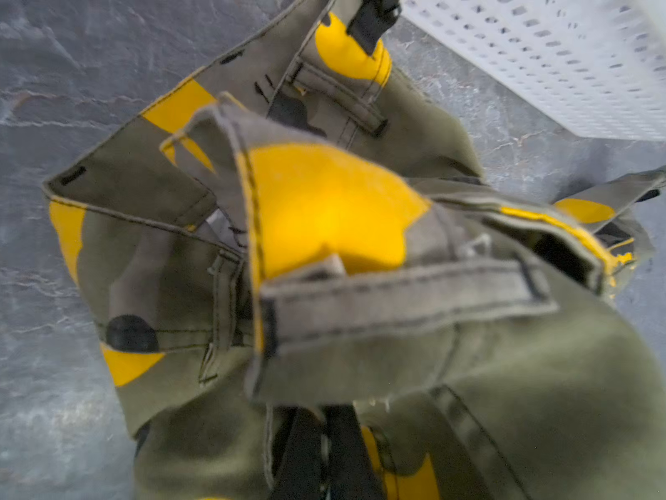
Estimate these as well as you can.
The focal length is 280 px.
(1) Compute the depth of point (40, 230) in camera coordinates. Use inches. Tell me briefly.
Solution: Point (40, 230) appears at a camera distance of 4.1 inches.
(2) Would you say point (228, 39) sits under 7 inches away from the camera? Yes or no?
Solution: Yes
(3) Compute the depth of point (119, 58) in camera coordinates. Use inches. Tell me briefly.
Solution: From the viewpoint of this photo, point (119, 58) is 4.3 inches away.
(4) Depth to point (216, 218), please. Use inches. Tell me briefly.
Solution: Measured from the camera, point (216, 218) is 5.1 inches away.
